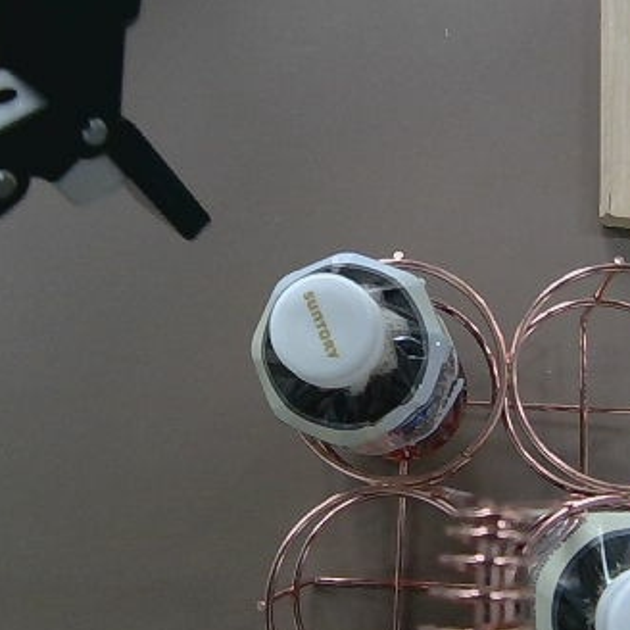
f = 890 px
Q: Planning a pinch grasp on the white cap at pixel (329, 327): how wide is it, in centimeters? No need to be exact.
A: 3 cm
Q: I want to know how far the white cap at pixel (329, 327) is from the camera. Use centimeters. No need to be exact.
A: 27 cm
